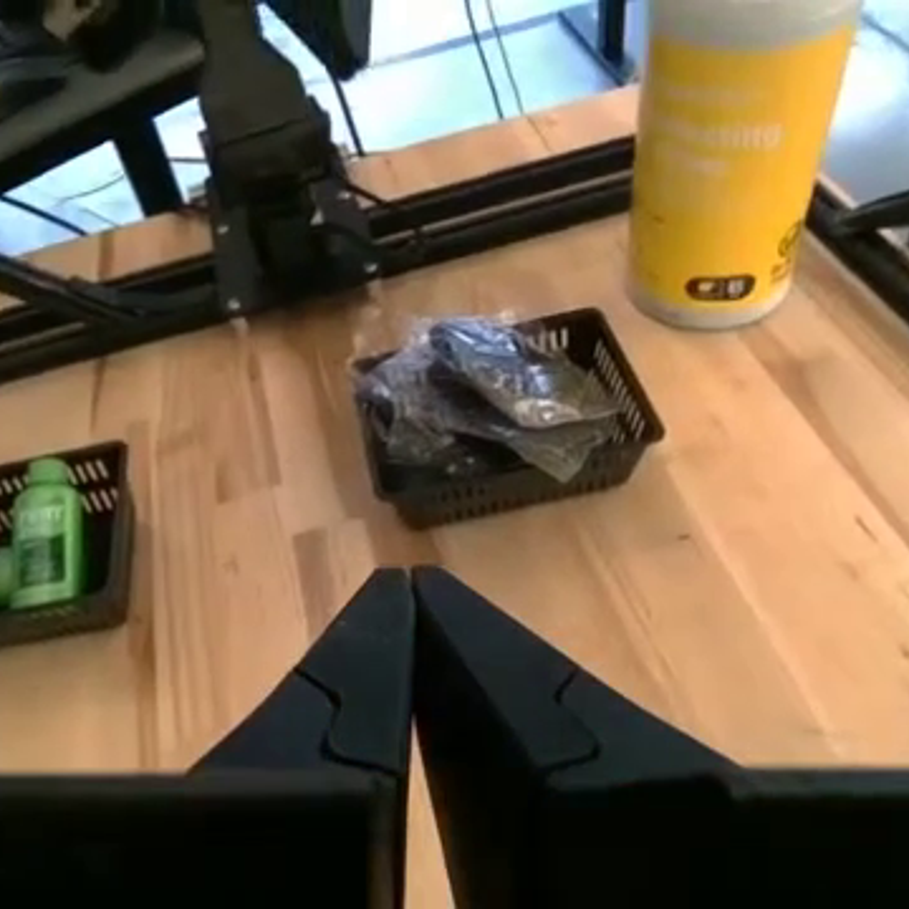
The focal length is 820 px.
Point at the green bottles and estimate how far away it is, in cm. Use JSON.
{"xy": [36, 536], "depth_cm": 46.5}
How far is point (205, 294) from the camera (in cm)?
63.9
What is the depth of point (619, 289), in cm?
58.6
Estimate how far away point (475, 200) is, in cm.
66.5
